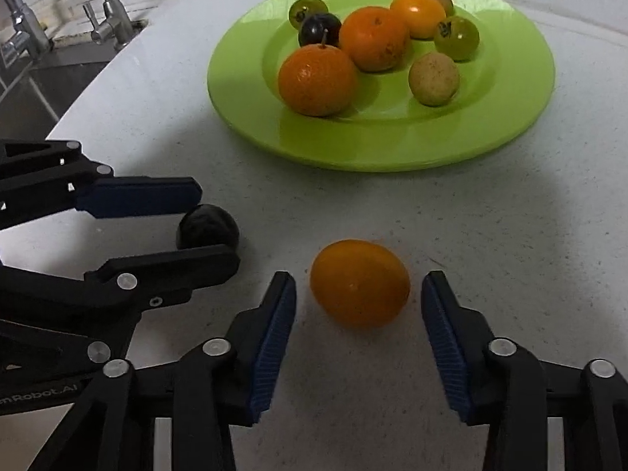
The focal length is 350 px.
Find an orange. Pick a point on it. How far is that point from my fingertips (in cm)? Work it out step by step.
Where the fingertips would meet: at (361, 283), depth ≈ 12.9 cm
Orange: at (359, 283), depth ≈ 11.2 cm
Ahead = object depth - fingertip depth = 11.2 - 12.9 = -1.7 cm
Right of the fingertips ≈ -0.1 cm
Down from the fingertips ≈ -0.5 cm
Total distance = √(ahead² + right² + down²) = √((-1.7)² + (-0.1)² + (-0.5)²) = 1.8 cm
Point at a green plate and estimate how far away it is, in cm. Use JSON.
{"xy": [502, 130], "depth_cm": 15.6}
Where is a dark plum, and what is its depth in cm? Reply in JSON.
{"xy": [208, 227], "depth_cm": 13.4}
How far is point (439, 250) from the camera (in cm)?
14.5
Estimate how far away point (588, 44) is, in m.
0.231
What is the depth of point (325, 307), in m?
0.118
